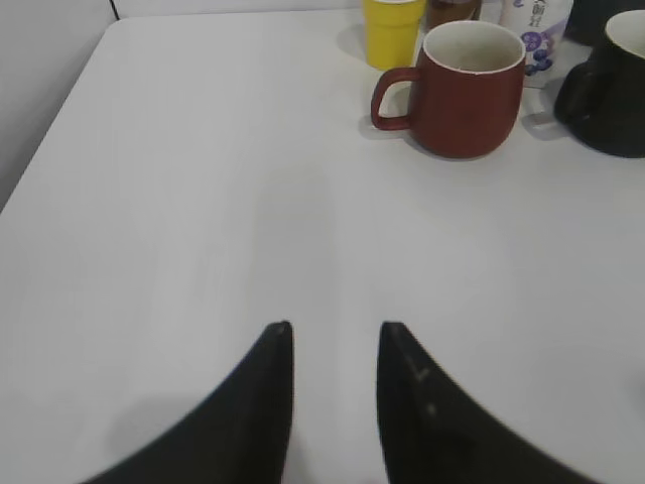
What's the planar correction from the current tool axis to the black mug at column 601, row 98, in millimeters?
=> right: 212 millimeters, up: 28 millimeters
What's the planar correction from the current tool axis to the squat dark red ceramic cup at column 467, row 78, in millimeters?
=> right: 101 millimeters, up: 46 millimeters
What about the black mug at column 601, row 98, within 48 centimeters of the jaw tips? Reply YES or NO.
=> YES
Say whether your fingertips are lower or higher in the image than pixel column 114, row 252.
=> lower
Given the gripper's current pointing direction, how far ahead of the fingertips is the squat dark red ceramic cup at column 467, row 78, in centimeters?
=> 27.9 centimeters
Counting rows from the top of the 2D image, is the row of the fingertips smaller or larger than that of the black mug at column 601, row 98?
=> larger
